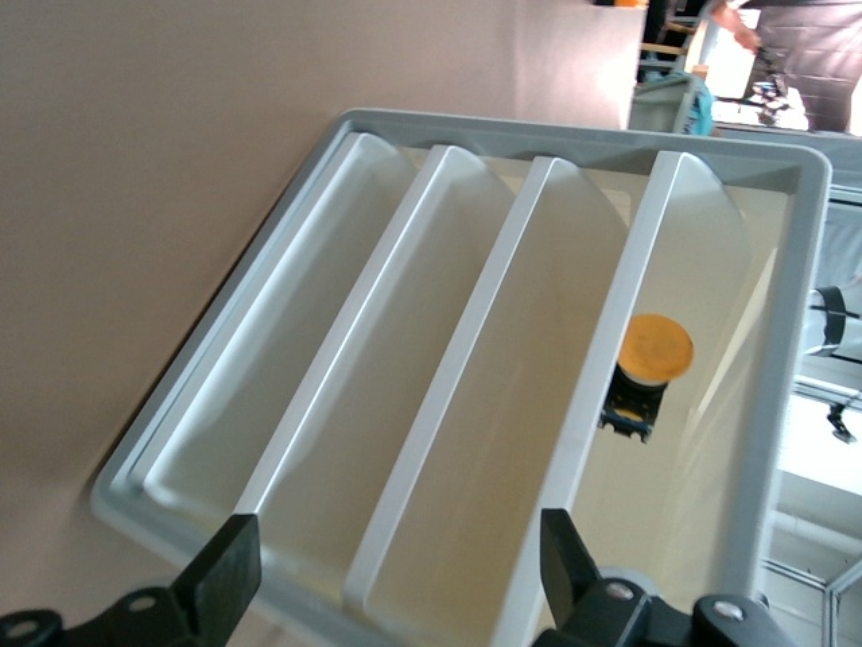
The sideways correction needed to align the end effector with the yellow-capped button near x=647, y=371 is 11 cm right.
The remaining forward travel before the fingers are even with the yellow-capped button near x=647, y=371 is 9 cm.
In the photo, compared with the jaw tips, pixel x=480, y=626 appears lower.
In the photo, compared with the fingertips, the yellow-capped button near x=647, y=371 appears higher.
